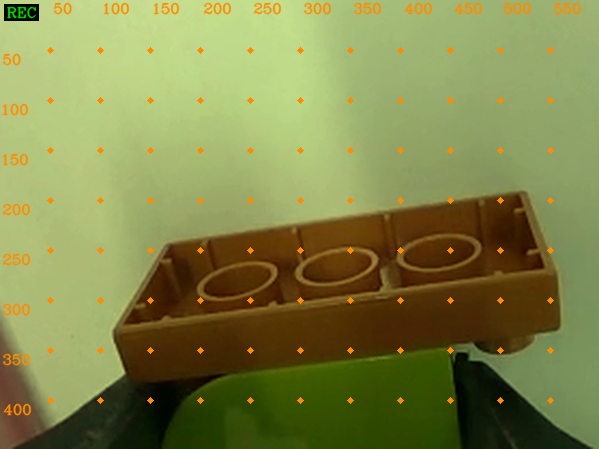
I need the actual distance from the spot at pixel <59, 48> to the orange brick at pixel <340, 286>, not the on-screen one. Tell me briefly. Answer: About 2.4in apart.
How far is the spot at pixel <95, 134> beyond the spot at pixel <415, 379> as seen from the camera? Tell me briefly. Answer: Approximately 1.0in.
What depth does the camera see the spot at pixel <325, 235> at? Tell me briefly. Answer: About 5.6in.
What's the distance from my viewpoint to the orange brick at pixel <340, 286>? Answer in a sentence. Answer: I'd estimate 4.9in.
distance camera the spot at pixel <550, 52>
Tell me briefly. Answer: About 5.1in from the camera.
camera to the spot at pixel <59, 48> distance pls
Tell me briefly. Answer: Around 5.5in.
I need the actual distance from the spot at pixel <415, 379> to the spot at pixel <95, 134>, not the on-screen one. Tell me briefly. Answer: Roughly 2.7in.
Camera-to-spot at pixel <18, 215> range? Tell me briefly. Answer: About 6.0in.
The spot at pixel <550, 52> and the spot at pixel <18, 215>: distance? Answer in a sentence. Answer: It comes to 3.8in.
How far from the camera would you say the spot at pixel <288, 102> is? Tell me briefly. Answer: About 5.5in.
